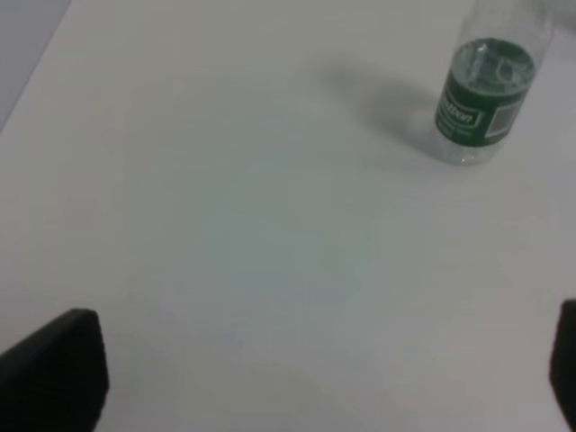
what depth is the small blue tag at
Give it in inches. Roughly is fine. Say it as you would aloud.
Not in frame.

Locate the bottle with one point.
(487,100)

